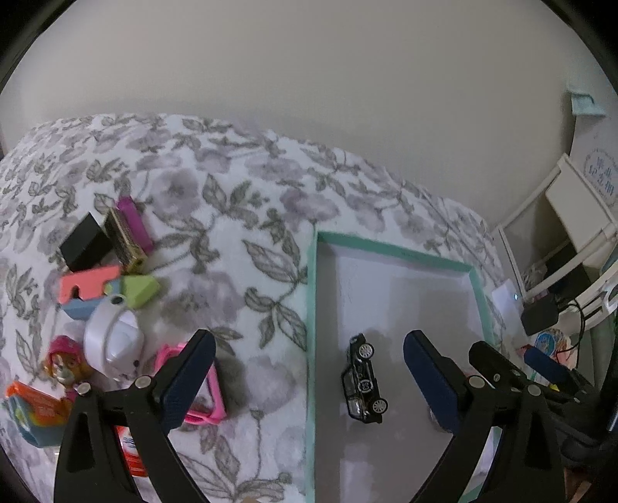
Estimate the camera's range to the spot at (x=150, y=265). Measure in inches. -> 7.2 inches
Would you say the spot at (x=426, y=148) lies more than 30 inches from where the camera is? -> no
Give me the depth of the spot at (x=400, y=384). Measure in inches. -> 7.4 inches
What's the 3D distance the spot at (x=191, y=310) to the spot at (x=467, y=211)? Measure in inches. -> 20.1 inches
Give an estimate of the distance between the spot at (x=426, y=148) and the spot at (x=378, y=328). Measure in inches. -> 13.2 inches
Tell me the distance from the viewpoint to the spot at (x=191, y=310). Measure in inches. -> 7.0 inches
